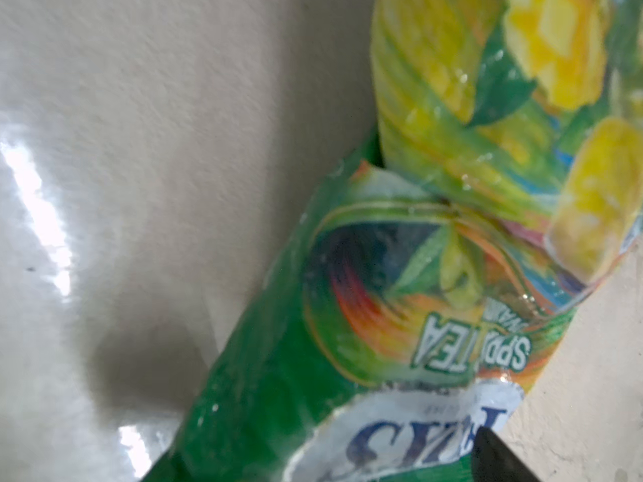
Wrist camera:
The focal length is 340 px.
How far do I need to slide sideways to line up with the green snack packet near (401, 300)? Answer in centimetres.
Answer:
About 1.1 centimetres right, I think.
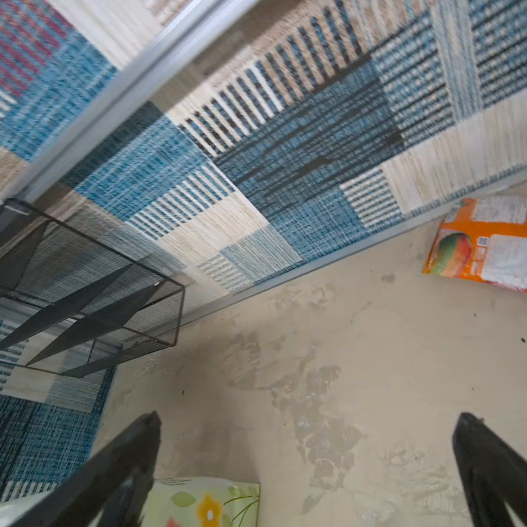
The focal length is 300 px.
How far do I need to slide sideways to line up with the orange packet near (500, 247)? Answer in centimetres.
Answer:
About 24.4 centimetres right, I think.
